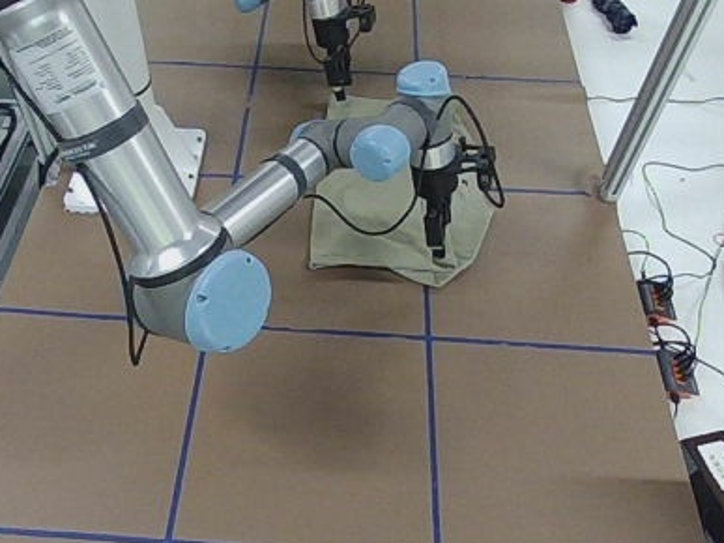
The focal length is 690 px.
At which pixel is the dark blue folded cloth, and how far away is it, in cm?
(612, 6), 202.6 cm
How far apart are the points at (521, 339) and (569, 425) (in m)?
0.182
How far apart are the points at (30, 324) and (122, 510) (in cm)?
41.5
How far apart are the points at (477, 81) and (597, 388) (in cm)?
89.4
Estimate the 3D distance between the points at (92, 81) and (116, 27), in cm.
61.2
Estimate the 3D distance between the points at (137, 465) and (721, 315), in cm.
118.3
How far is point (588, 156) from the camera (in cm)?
152.7
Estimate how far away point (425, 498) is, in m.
1.064
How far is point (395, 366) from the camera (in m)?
1.207
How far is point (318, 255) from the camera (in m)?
1.331
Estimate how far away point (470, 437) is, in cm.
112.5
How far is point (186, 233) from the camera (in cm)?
73.4
